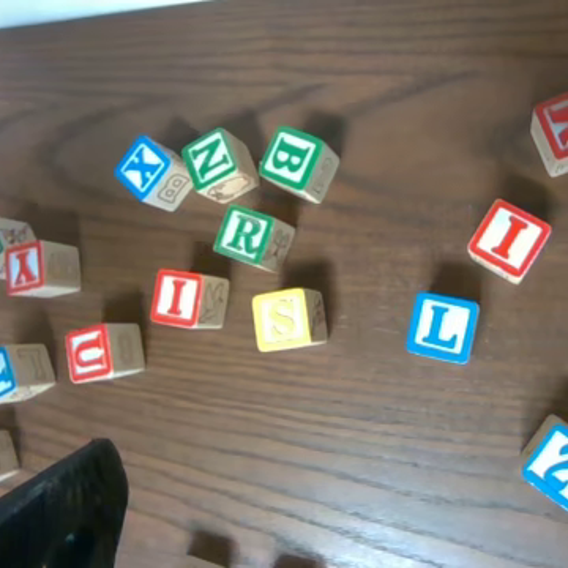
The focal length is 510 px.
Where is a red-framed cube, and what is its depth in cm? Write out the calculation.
Pixel: (511, 235)
Endpoints: (491, 269), (526, 211)
Size in pixels = √((526 − 491)² + (269 − 211)²) = 68 px
Real size ≈ 3.2 cm
Depth = focal length × real size / size in pixels = 510 × 3.2 / 68 = 24.0 cm
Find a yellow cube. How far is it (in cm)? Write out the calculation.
Pixel: (291, 322)
Endpoints: (285, 289), (293, 347)
Size in pixels = √((293 − 285)² + (347 − 289)²) = 59 px
Real size ≈ 3.1 cm
Depth = focal length × real size / size in pixels = 510 × 3.1 / 59 = 26.8 cm
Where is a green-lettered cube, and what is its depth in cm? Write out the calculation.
Pixel: (300, 160)
Endpoints: (268, 147), (332, 179)
Size in pixels = √((332 − 268)² + (179 − 147)²) = 72 px
Real size ≈ 3.9 cm
Depth = focal length × real size / size in pixels = 510 × 3.9 / 72 = 27.6 cm
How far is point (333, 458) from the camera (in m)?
0.287
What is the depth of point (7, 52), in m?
0.379
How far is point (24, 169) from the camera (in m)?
0.364
